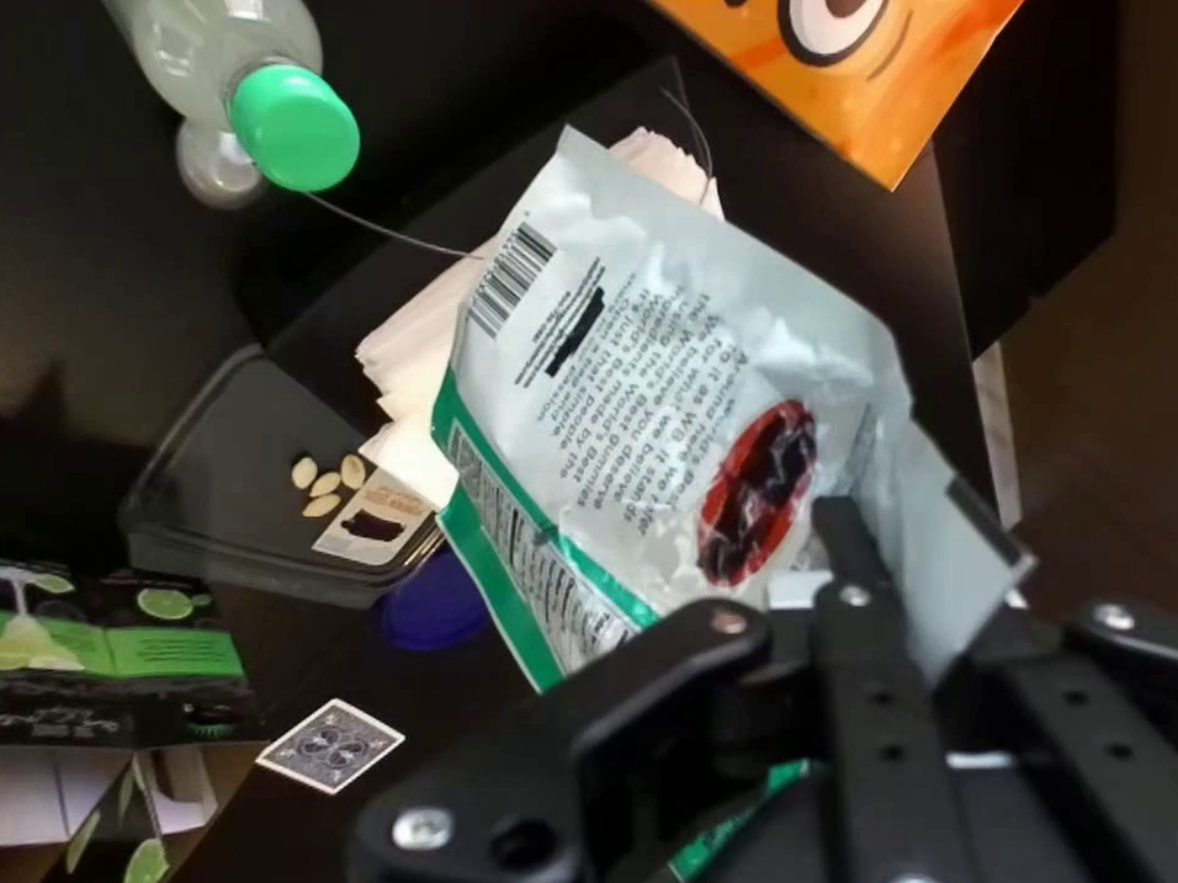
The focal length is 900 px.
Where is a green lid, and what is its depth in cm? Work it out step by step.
Pixel: (293, 121)
Opposite edges: (254, 161), (334, 92)
Apparent size = √((334 - 254)² + (161 - 92)²) = 106 px
Actual size ≈ 2.5 cm
Depth = focal length · actual size / apparent size = 900 · 2.5 / 106 = 21.2 cm
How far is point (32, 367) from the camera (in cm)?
37.2
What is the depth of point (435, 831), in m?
0.08
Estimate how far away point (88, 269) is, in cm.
36.2
